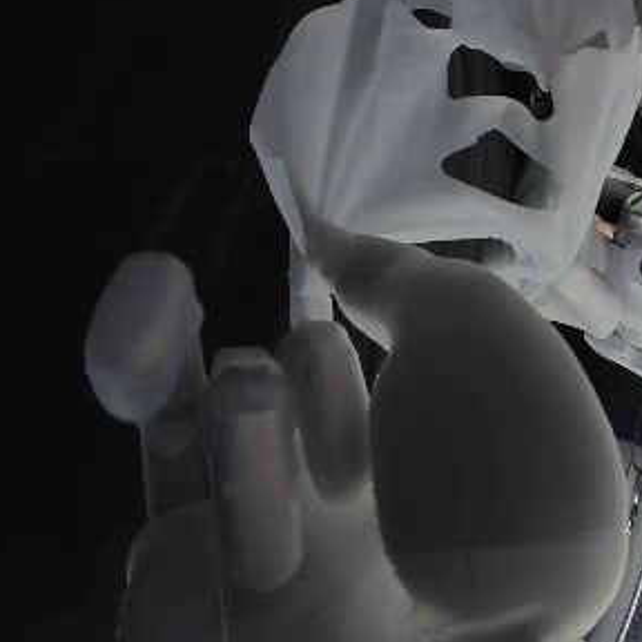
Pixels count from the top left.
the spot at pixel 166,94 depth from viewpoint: 37.3 cm.
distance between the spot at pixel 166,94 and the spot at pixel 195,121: 5.9 cm.
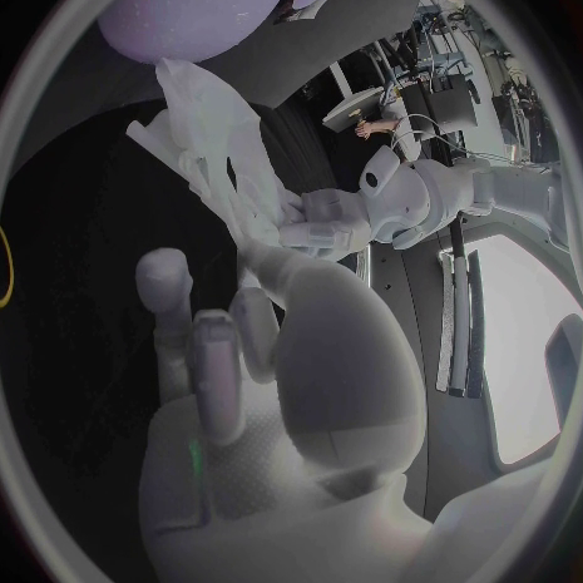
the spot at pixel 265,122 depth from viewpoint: 107.2 cm.
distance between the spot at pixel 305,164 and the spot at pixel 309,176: 10.8 cm.
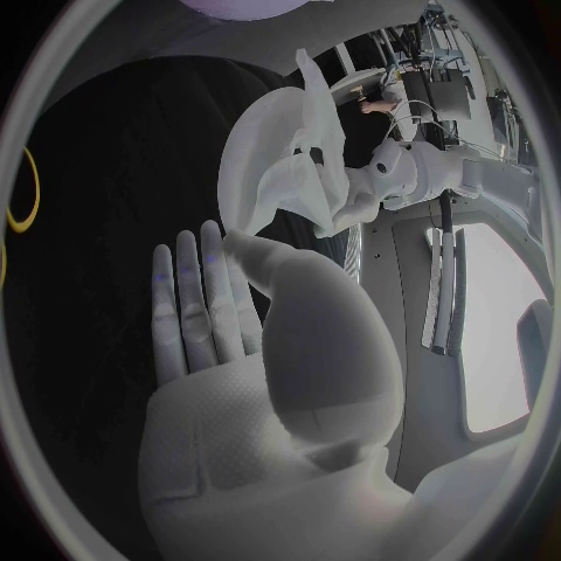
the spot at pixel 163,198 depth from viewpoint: 40.4 cm.
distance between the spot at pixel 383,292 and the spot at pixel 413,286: 34.4 cm.
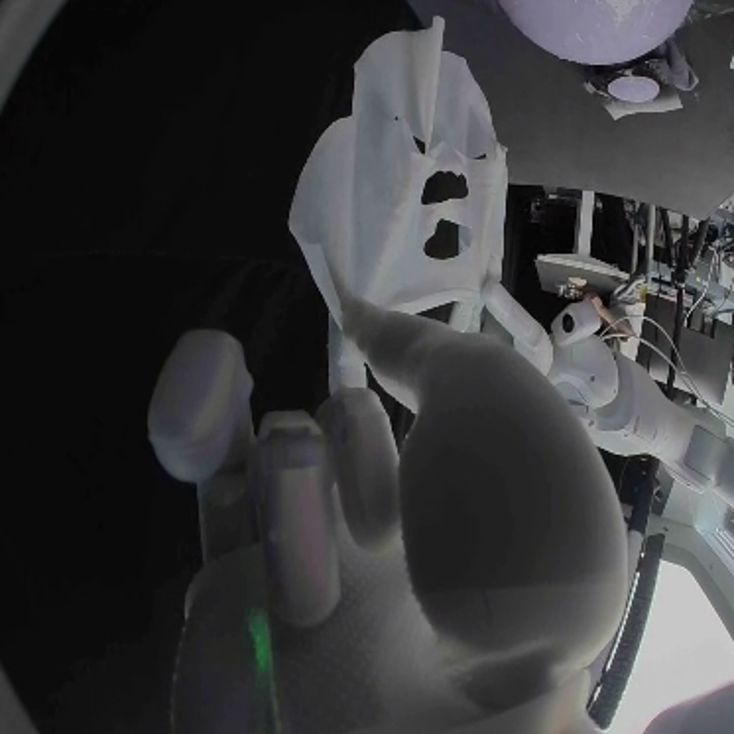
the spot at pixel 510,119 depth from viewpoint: 41.2 cm.
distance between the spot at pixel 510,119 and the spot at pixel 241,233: 57.1 cm.
